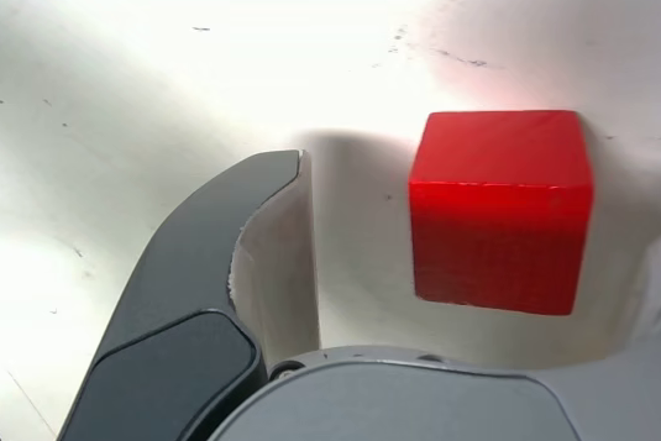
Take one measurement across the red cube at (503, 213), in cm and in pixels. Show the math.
Real size ≈ 3.7 cm
Opposite edges: (410, 213), (589, 213)
Size in the image = 589 - 410 = 179 px
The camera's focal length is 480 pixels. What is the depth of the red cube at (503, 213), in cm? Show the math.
Distance = focal length × real size / size in the image = 480 × 3.7 / 179 = 9.9 cm
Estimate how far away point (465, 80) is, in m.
0.14
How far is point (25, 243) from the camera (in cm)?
27.1
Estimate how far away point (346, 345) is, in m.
0.22
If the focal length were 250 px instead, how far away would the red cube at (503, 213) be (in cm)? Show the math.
Distance = focal length × real size / size in the image = 250 × 3.7 / 179 = 5.2 cm
